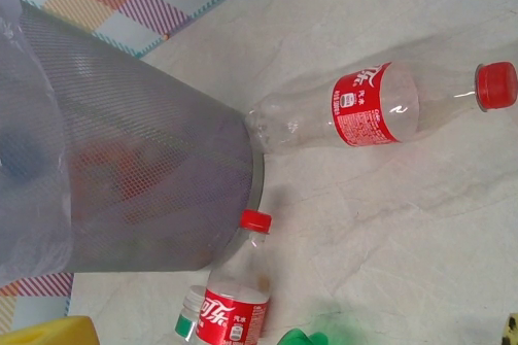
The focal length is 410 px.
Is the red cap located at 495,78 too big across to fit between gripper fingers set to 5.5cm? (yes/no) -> No
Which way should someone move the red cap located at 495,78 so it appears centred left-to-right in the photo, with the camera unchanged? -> Left
